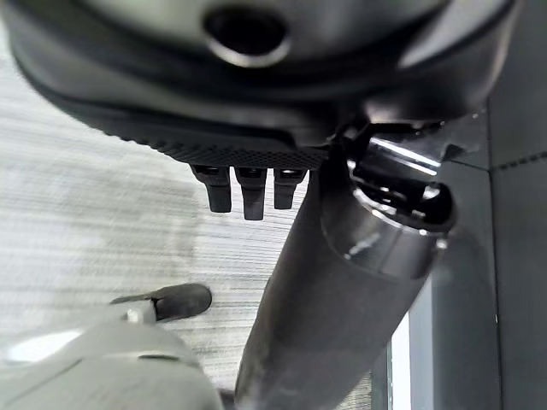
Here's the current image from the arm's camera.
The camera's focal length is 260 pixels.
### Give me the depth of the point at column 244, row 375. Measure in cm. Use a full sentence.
In camera coordinates, the point at column 244, row 375 has a depth of 12.8 cm.

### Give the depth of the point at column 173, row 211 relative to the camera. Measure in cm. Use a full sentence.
Seen from the camera, the point at column 173, row 211 lies at a depth of 56.9 cm.

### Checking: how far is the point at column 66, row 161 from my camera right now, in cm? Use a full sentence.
The z-distance from the camera to the point at column 66, row 161 is 51.7 cm.

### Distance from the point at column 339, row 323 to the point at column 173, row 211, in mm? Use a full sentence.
Taking depth into account, the point at column 173, row 211 and the point at column 339, row 323 are 551 mm apart.

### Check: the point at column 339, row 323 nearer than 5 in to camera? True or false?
true

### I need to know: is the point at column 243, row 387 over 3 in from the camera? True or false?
true

